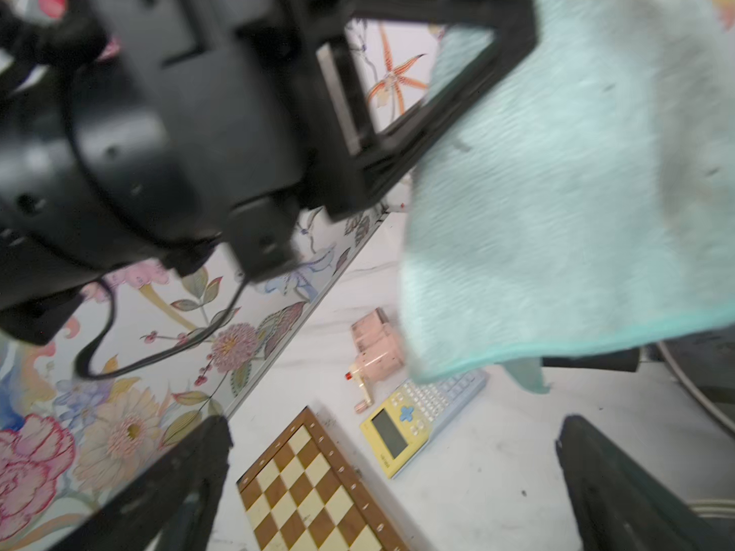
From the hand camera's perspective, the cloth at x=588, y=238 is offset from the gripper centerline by 31 millimetres up.
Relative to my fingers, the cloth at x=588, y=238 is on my right.
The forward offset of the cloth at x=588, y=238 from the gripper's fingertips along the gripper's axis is 57 millimetres.
